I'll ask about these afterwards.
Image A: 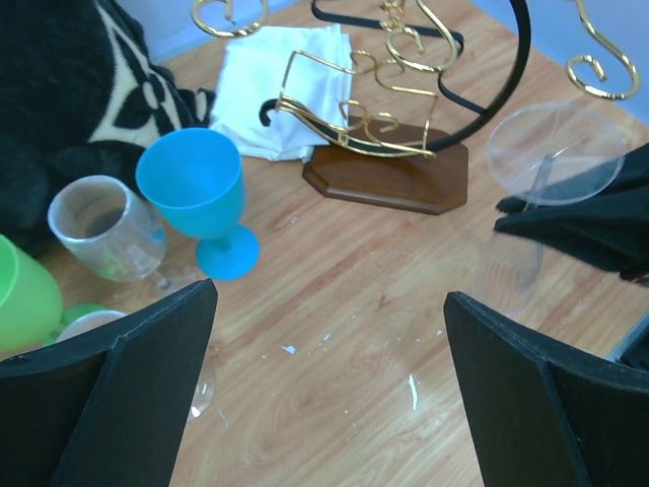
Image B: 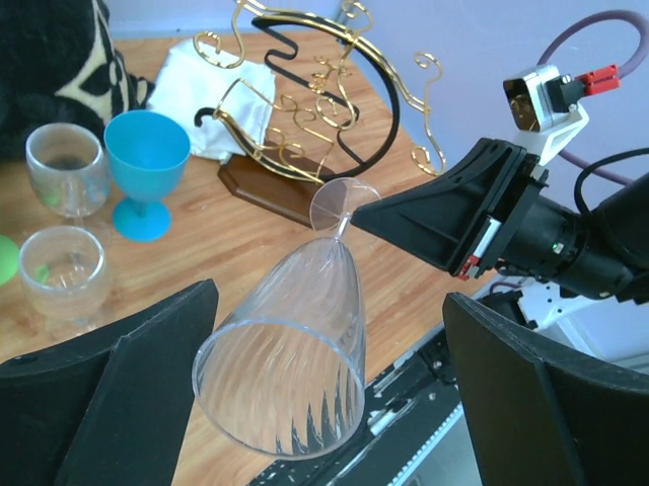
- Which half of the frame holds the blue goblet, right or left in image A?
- left
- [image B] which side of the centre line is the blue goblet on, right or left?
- left
